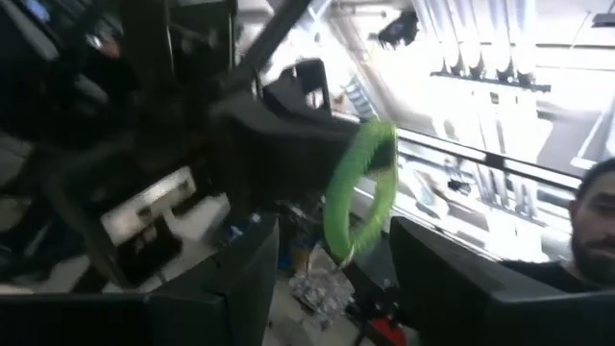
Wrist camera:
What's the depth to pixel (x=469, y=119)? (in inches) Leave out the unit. 119.8
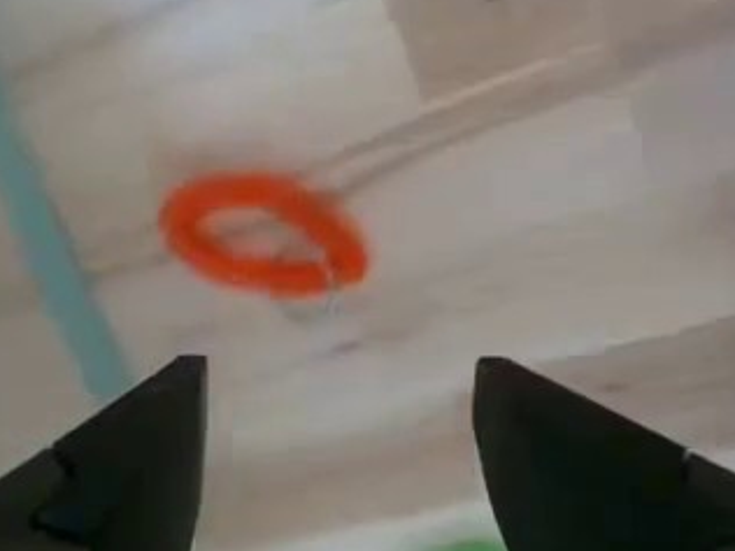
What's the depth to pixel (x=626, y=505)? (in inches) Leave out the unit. 2.8
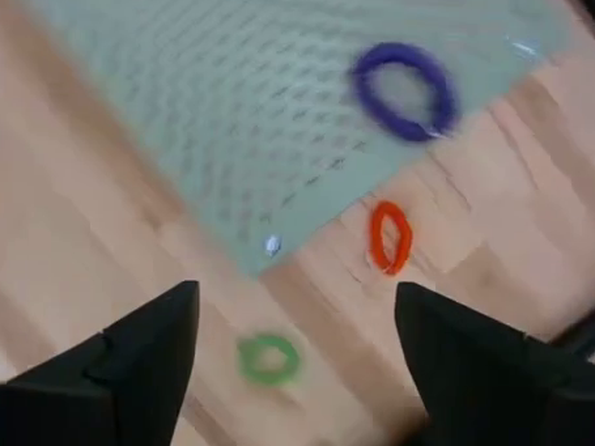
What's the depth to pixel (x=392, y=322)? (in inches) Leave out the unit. 15.1
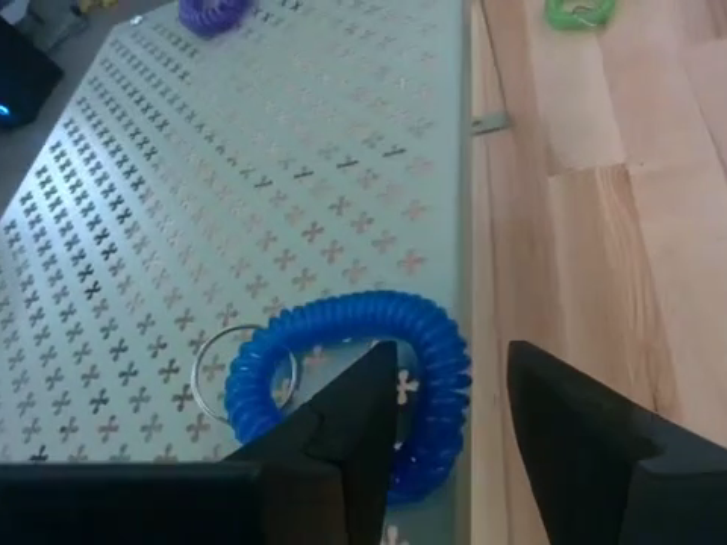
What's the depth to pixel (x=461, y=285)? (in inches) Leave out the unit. 4.7
